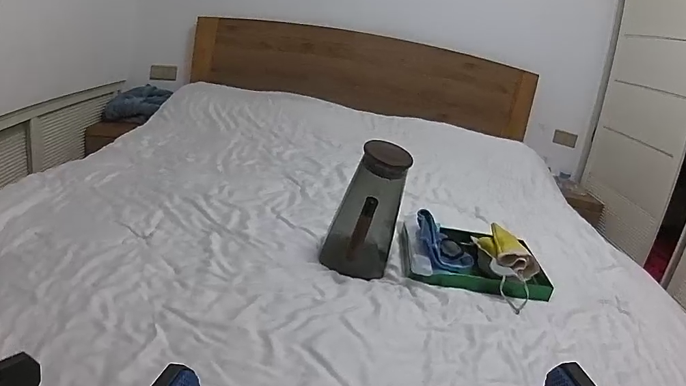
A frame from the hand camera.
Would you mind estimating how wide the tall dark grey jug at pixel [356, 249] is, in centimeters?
11.0cm
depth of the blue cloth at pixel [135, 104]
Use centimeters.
187.9cm
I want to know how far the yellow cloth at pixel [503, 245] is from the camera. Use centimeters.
89.3cm
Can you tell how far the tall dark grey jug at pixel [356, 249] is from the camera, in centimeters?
80.3cm
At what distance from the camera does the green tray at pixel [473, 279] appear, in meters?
0.848m
